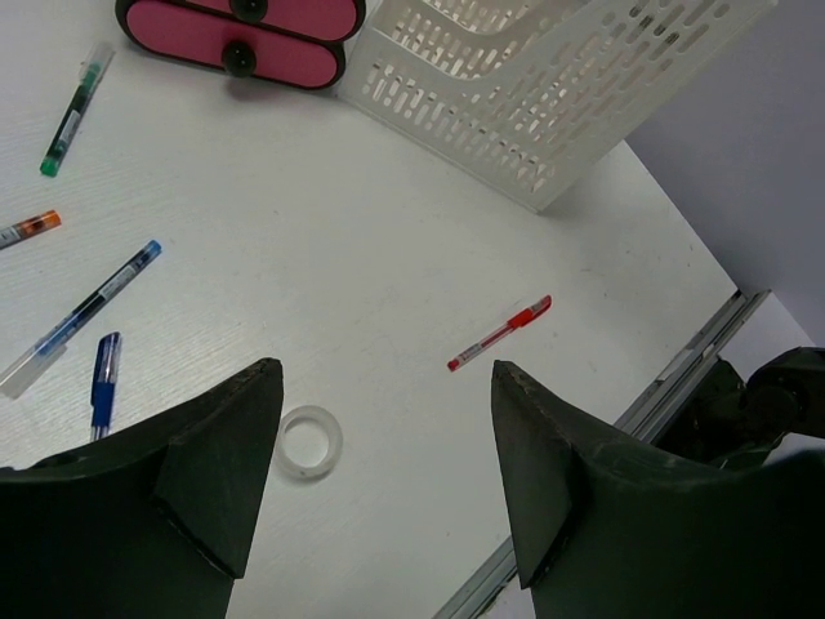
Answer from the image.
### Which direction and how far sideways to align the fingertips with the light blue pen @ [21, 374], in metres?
left by 0.244

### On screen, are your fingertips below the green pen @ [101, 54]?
yes

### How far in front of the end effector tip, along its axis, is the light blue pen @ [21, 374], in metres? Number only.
0.093

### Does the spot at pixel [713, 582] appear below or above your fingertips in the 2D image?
below

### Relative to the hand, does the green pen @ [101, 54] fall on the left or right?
left

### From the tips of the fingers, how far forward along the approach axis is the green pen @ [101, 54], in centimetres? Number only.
36.0

